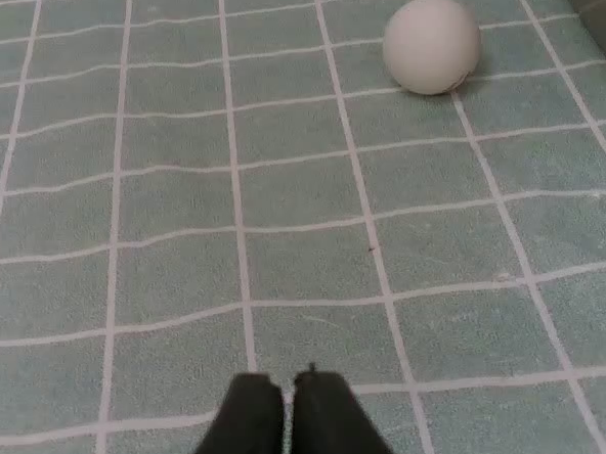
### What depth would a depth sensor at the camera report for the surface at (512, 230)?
12.9 in.

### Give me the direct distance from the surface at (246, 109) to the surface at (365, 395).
6.0 in.

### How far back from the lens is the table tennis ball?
14.5 in.

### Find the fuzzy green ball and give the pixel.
No fuzzy green ball in view, so I can't say.

